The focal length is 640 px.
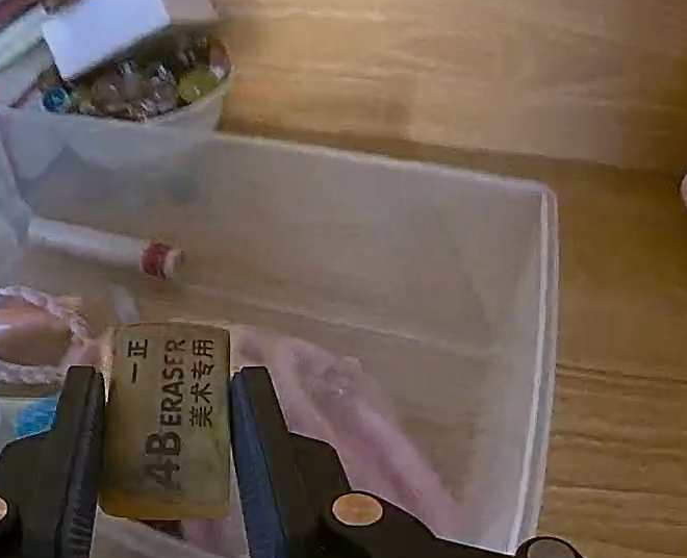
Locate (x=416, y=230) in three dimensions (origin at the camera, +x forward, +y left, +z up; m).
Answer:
(0.245, -0.028, 0.018)

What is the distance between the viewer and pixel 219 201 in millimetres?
259

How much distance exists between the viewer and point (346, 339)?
266 millimetres

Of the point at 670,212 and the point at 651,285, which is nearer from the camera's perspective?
the point at 651,285

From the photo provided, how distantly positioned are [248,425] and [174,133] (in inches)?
6.58

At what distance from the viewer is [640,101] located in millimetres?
336

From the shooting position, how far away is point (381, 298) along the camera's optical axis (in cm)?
27.1

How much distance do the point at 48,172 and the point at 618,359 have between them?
0.893 ft

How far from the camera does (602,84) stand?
335 mm

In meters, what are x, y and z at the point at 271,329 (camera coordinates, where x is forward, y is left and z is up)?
(0.267, 0.030, -0.021)

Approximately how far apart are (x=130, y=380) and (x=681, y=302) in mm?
269

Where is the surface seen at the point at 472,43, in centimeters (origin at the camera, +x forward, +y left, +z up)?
(33.7, -7.7, 12.6)

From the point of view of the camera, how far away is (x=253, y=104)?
0.383 metres

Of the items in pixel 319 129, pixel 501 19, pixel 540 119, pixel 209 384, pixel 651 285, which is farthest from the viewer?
pixel 319 129

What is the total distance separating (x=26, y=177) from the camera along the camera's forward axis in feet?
0.922

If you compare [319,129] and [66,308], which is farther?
[319,129]

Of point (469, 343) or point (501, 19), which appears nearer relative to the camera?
point (469, 343)

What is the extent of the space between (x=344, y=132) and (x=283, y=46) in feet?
0.209

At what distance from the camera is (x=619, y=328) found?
274 mm

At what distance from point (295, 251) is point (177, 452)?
0.161 metres

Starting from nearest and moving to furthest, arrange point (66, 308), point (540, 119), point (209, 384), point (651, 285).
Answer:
point (209, 384) → point (66, 308) → point (651, 285) → point (540, 119)

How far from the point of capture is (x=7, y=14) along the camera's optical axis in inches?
10.56

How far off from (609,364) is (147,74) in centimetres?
26.5
